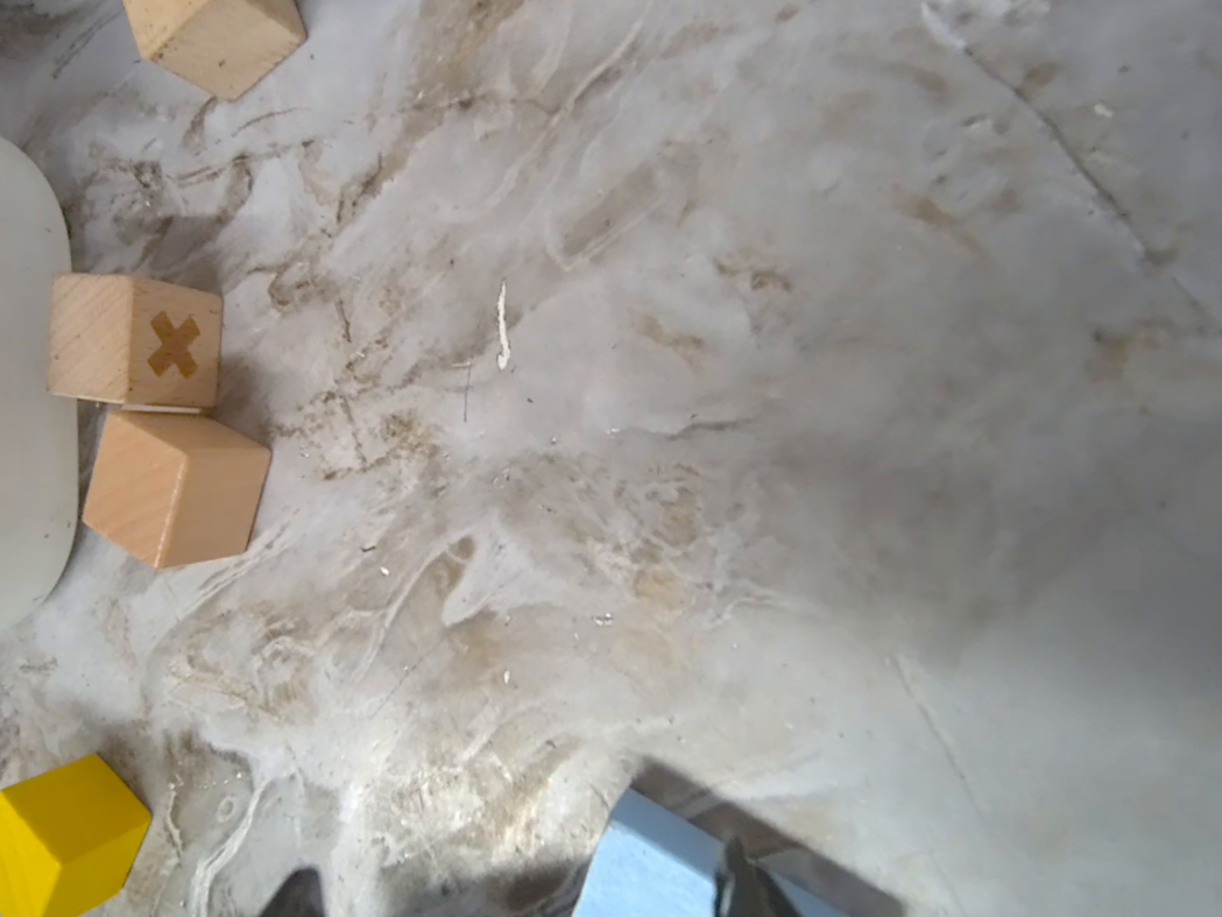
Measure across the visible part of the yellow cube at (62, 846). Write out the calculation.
Actual size ≈ 4.1 cm
Opposite edges: (16, 784), (103, 902)
Size in pixels = √((103 - 16)² + (902 - 784)²) = 147 px
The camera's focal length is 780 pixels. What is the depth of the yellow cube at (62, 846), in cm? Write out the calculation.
Distance from the camera = focal length × actual size / size in pixels = 780 × 4.1 / 147 = 21.8 cm
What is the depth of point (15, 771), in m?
0.26
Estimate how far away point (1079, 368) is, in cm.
13.9
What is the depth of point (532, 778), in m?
0.18
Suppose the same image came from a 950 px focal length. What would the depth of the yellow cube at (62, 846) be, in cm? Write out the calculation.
Distance from the camera = focal length × actual size / size in pixels = 950 × 4.1 / 147 = 26.5 cm
